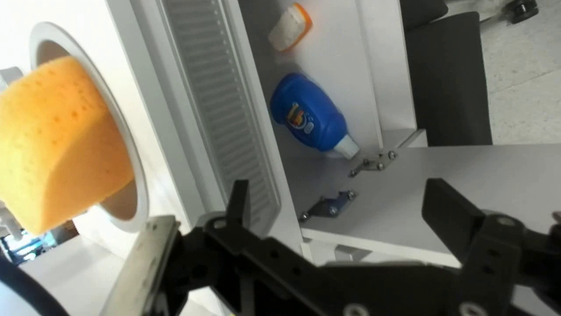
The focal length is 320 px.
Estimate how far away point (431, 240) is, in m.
0.209
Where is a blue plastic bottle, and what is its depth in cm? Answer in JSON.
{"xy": [304, 110], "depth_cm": 38.2}
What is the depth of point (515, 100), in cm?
77.5
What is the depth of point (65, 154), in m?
0.181
